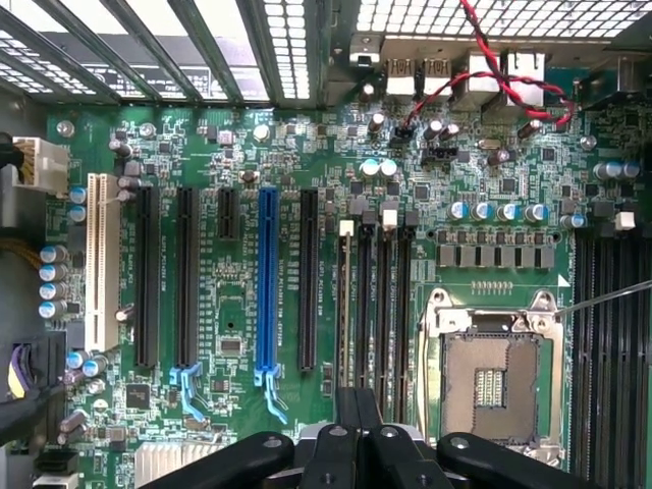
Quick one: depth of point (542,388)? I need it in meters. 0.210
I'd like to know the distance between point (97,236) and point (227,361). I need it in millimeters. 89
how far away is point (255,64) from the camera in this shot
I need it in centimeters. 16.6
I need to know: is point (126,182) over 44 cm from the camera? no
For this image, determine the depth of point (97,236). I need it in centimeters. 19.4
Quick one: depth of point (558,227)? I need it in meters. 0.211
